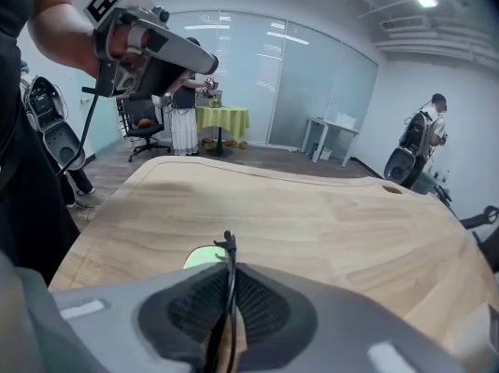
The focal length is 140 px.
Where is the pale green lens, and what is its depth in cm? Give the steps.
Pixel: (202, 256)
Edges: (187, 258), (226, 252)
Size in pixels = √((226 − 187)² + (258 − 252)²) = 39 px
Physical size ≈ 4.0 cm
Depth = focal length × physical size / size in pixels = 140 × 4.0 / 39 = 14.4 cm
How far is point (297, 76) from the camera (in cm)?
204.5
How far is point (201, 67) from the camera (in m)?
0.117
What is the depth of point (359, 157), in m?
2.807
